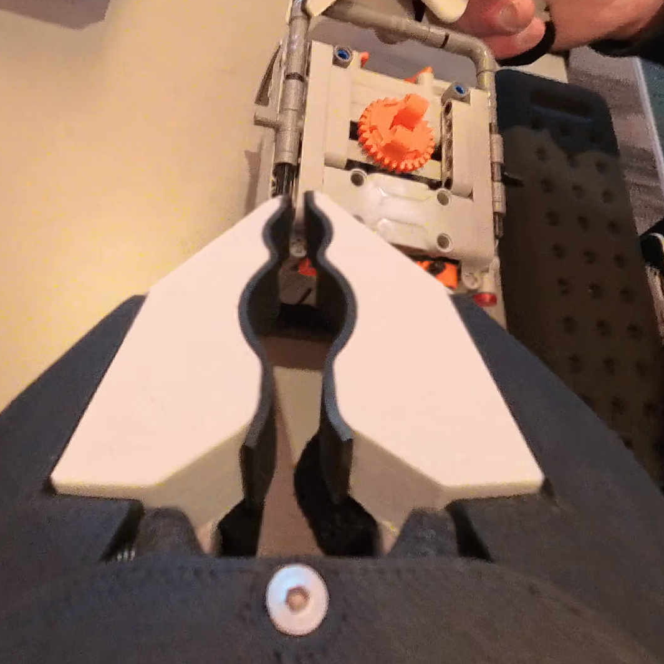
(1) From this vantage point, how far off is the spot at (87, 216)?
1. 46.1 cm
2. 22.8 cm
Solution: 2
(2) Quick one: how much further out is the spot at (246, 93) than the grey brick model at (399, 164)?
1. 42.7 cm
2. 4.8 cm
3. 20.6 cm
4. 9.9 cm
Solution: 4
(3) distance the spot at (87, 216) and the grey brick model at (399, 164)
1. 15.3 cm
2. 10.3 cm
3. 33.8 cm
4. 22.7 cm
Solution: 1
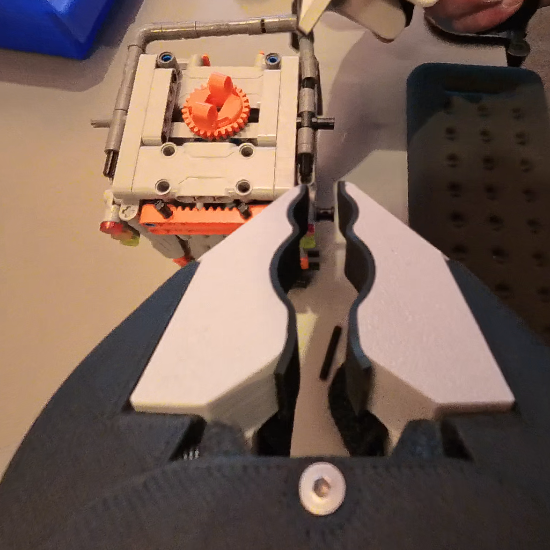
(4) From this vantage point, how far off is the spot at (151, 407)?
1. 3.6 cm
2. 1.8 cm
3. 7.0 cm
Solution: 3
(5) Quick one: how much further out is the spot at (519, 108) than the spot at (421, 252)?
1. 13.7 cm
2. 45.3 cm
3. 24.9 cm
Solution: 1
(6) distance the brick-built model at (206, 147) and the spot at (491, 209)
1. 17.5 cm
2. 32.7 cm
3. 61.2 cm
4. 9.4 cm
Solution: 1
